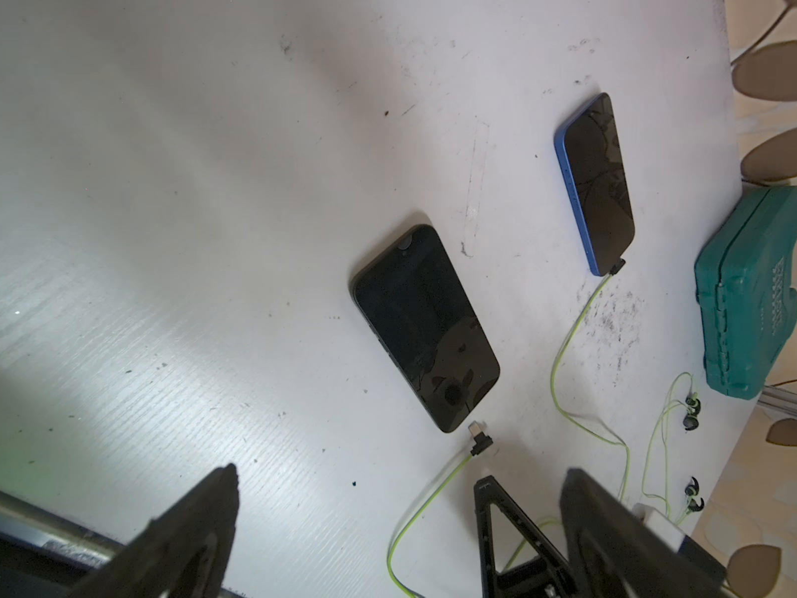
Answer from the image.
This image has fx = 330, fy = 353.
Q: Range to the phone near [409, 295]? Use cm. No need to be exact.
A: Around 22 centimeters.
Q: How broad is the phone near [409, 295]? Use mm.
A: Around 71 millimeters across.
